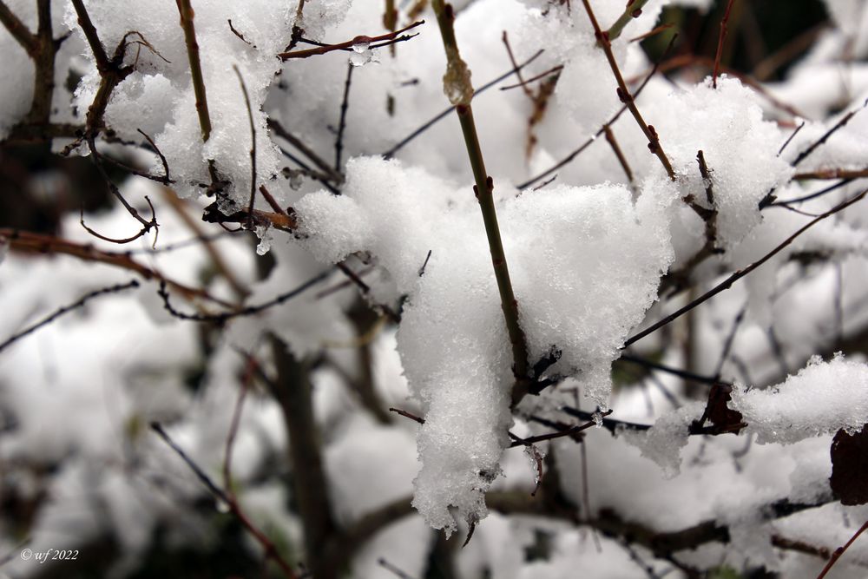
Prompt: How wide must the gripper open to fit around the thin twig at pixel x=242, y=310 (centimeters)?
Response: It's about 0.3cm across.

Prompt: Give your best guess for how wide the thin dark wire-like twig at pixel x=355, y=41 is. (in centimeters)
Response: 0.2cm

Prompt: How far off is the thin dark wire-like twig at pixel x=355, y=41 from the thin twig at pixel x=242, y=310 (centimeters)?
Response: Around 13.9cm, point to point.

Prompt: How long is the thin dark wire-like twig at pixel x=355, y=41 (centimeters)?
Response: I'd put the thin dark wire-like twig at pixel x=355, y=41 at 4.5cm.

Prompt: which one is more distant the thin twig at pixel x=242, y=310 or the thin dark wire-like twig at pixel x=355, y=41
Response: The thin twig, it's more distant.

